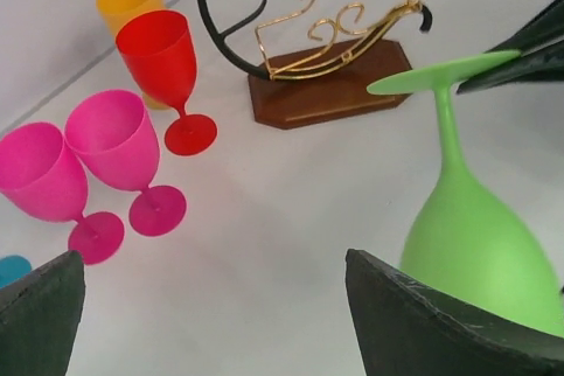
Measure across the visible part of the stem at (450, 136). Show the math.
Real size ≈ 4.4 cm
Edges: (445, 86), (454, 169)
Size in pixels = √((454 - 445)² + (169 - 86)²) = 83 px
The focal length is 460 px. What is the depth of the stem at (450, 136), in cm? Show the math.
Depth = focal length × real size / size in pixels = 460 × 4.4 / 83 = 24.4 cm
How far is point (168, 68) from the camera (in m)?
0.491
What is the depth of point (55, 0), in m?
0.690
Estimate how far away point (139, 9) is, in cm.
52.6
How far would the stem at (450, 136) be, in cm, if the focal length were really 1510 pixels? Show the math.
Depth = focal length × real size / size in pixels = 1510 × 4.4 / 83 = 80.0 cm
